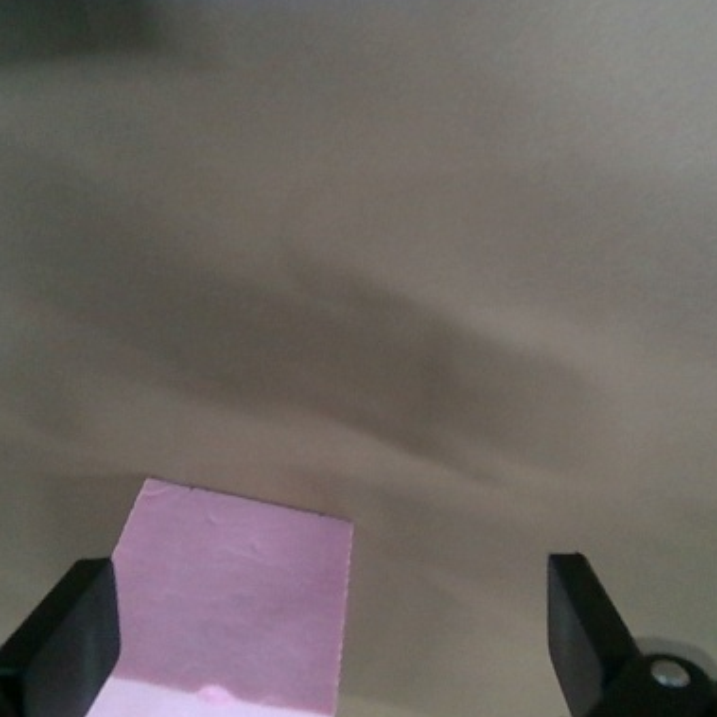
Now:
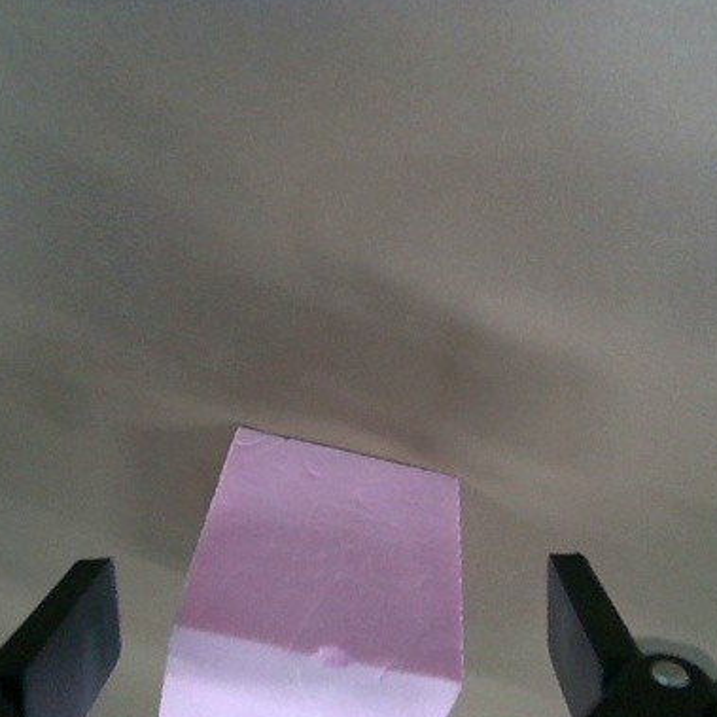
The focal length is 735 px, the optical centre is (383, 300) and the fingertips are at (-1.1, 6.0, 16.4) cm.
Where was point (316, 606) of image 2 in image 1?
[204, 647]
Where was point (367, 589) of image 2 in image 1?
[254, 630]
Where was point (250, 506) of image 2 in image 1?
[150, 553]
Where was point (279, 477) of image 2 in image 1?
[180, 526]
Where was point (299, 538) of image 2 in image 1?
[194, 583]
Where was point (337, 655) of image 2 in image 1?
[219, 693]
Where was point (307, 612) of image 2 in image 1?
[194, 653]
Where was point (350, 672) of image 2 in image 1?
[231, 709]
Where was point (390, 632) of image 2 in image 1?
[272, 671]
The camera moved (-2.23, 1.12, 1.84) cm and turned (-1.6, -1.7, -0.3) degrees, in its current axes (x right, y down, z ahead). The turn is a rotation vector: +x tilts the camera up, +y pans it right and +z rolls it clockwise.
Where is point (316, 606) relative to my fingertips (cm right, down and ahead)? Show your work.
Same point in image 1: (204, 647)
Lens distortion: small
Without the rotation = (204, 647) rotated by (1.6, 1.7, 0.3) degrees = (227, 619)
Parallax in x = 227 - 316 = -89 px
Pixels from centre = 227 - 383 = -156 px
Depth = (focal length · move right - pixels from centre · move ahead) / parallax = (735 · (-2.23) - (-156) · 1.84) / (-89) = (-1639.05 - (-287.04)) / (-89) = -1352.01 / (-89) = 15.2 cm
Right of the camera = (x - centre x) · depth / focal length = (316 - 383) · 15.2 / 735 = -1.4 cm
Down from the camera = (y - centre y) · depth / focal length = (606 - 300) · 15.2 / 735 = 6.3 cm
Offset = (right, down, depth) - fingertips = (-1.4, 6.3, 15.2) - (-1.1, 6.0, 16.4) = (-0.3, 0.3, -1.2) cm
Between the fingers? yes
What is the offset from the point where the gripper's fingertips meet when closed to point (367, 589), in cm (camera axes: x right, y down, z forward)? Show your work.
Same point in image 1: (254, 630)
Lens distortion: small
Without the rotation = (254, 630) rotated by (1.6, 1.7, 0.3) degrees = (276, 604)
Parallax in x = 276 - 367 = -91 px
Pixels from centre = 276 - 383 = -107 px
Depth = (focal length · move right - pixels from centre · move ahead) / parallax = (735 · (-2.23) - (-107) · 1.84) / (-91) = (-1639.05 - (-196.88)) / (-91) = -1442.17 / (-91) = 15.8 cm
Right of the camera = (x - centre x) · depth / focal length = (367 - 383) · 15.8 / 735 = -0.3 cm
Down from the camera = (y - centre y) · depth / focal length = (589 - 300) · 15.8 / 735 = 6.2 cm
Offset = (right, down, depth) - fingertips = (-0.3, 6.2, 15.8) - (-1.1, 6.0, 16.4) = (0.8, 0.2, -0.6) cm
Between the fingers? yes
